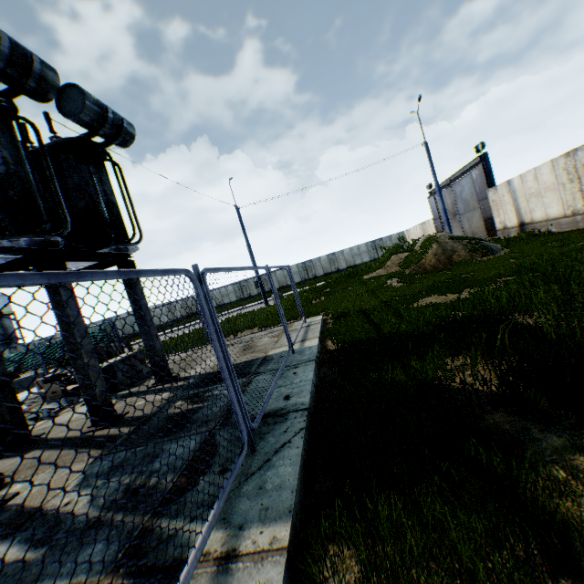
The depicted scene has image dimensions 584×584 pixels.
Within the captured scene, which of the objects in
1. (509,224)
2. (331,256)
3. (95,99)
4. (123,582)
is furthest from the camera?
(331,256)

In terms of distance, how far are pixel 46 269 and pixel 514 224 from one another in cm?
2321

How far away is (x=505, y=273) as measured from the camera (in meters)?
9.12

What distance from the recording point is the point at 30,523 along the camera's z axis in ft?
10.7

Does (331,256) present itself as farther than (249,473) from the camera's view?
Yes

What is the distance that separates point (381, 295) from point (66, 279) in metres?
9.90

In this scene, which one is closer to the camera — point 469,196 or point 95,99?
point 95,99

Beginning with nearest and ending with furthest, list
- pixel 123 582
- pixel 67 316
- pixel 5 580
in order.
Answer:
1. pixel 123 582
2. pixel 5 580
3. pixel 67 316

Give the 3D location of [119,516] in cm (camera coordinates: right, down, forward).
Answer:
(-171, 223, 291)

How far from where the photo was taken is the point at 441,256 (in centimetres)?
1518

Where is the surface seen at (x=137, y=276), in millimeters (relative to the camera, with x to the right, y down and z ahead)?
(-1168, -114, 2205)

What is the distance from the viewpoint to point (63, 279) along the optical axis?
62.6 inches

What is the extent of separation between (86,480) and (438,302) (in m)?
8.60

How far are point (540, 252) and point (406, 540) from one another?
12802 mm

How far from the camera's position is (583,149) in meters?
12.7

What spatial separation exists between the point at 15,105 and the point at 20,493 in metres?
6.86

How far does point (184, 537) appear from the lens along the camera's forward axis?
239cm

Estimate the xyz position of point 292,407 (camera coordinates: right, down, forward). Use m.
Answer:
(0.01, 1.64, 4.16)

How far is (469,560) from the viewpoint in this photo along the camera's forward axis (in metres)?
1.65

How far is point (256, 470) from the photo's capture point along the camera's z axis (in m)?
2.98

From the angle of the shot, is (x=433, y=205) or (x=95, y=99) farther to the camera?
(x=433, y=205)

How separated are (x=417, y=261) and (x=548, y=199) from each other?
7721 millimetres

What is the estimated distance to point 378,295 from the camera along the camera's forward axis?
1083 cm
